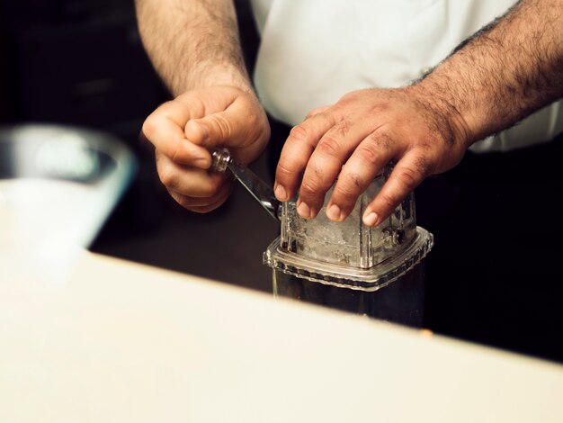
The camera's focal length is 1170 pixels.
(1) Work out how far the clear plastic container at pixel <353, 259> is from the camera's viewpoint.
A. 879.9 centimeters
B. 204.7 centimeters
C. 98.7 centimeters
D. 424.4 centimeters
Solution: C. 98.7 centimeters
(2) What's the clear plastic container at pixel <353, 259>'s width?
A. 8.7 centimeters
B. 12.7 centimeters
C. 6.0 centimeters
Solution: B. 12.7 centimeters
